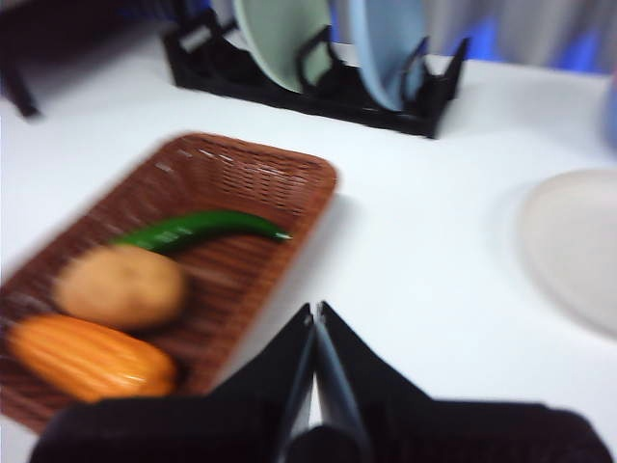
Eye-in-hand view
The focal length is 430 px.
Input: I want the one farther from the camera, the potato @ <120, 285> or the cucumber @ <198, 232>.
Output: the cucumber
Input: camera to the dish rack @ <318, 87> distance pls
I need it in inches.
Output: ~24.0 inches
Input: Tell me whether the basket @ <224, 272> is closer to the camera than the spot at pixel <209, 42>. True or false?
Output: true
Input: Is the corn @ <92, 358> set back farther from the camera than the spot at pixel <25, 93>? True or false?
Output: false
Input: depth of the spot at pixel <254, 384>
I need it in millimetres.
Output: ~83 millimetres
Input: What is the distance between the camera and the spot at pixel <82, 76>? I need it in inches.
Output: ~28.3 inches
